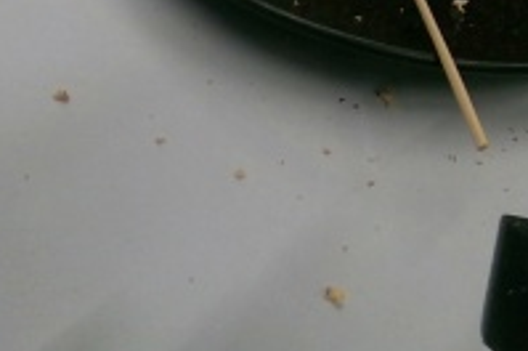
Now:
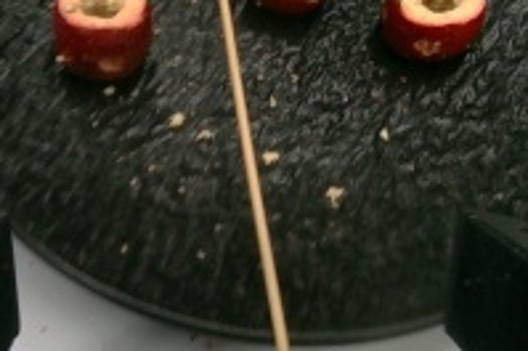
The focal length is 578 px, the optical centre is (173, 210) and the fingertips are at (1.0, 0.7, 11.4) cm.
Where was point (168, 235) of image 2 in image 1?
[326, 6]
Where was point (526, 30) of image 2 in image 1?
out of view
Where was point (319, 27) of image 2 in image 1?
out of view
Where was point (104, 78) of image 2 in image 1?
out of view
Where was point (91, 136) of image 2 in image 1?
out of view
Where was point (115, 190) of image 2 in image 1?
out of view
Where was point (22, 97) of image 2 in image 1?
out of view
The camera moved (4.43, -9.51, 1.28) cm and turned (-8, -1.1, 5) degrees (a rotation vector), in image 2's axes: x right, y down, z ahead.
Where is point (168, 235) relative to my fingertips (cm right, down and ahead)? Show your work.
Match in image 1: (326, 6)
Lens distortion: small
With the camera's turn undone = (326, 6) rotated by (8, 1.1, -5) degrees = (325, -106)
Parallax in y = -106 - 235 = -341 px
Pixels from centre = -106 - 210 = -316 px
Depth = (focal length · move down - pixels from centre · move ahead) / parallax = (578 · (-9.51) - (-316) · 1.28) / (-341) = (-5496.78 - (-404.48)) / (-341) = -5092.3 / (-341) = 14.9 cm
Right of the camera = (x - centre x) · depth / focal length = (168 - 173) · 14.9 / 578 = -0.1 cm
Down from the camera = (y - centre y) · depth / focal length = (235 - 210) · 14.9 / 578 = 0.6 cm
From the fingertips = (right, down, depth) - fingertips = (-0.1, 0.6, 14.9) - (1.0, 0.7, 11.4) = (-1.1, -0.1, 3.5) cm
Between the fingers? no
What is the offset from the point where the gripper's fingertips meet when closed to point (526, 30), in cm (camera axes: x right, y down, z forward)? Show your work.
Match in image 1: out of view, so can't triangulate
Estimated depth ≈ 18.1 cm
Right of the camera ≈ 11.2 cm
Down from the camera ≈ -5.7 cm
From the fingertips = (right, down, depth) - fingertips = (11.2, -5.7, 18.1) - (1.0, 0.7, 11.4) = (10.2, -6.4, 6.7) cm
Between the fingers? no
